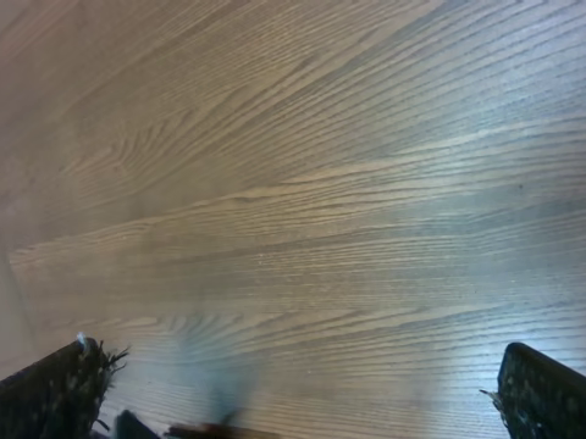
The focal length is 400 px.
What's the range from the camera to the point at (x=248, y=226)? Roughly is fine. 51 cm.
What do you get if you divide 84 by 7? It's 12
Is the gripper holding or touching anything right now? No, nothing can be seen between its black fingers.
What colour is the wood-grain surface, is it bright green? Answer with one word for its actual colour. Brown
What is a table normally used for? Putting things on, eating or working
